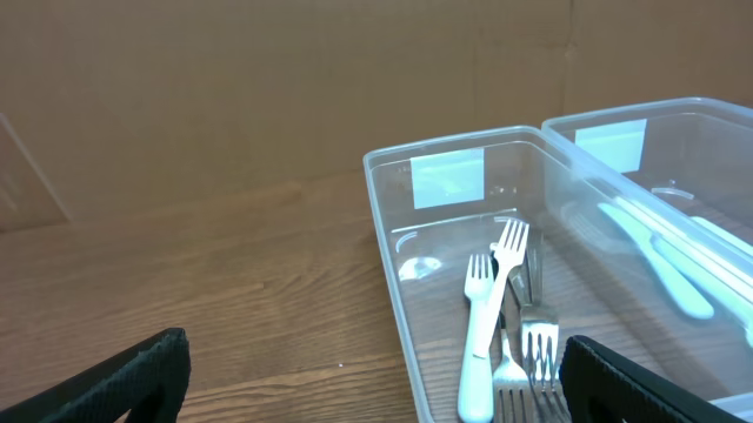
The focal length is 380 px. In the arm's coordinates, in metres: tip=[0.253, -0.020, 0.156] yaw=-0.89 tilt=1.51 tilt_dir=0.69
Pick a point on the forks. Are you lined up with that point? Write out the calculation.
Forks: pixel (494, 317)
Spot straight below the gripper: below the image
Offset right in the image: about 0.073 m
Offset up in the image: about 0.151 m
Image right, in the arm's axes = (cos(yaw), sin(yaw)) = (cos(-0.89), sin(-0.89)) = (0.629, -0.777)
Image up, in the arm's axes = (-sin(yaw), cos(yaw)) = (0.777, 0.629)
Move = offset right * image right + offset up * image up = 0.073 * (0.629, -0.777) + 0.151 * (0.777, 0.629) = (0.163, 0.038) m
Target = tip + move = (0.253, -0.020) + (0.163, 0.038) = (0.416, 0.018) m
Length of the move = sqrt(0.163^2 + 0.038^2) = 0.167 m
Lined up (within 0.02 m)? 0.167 >= 0.02, so no
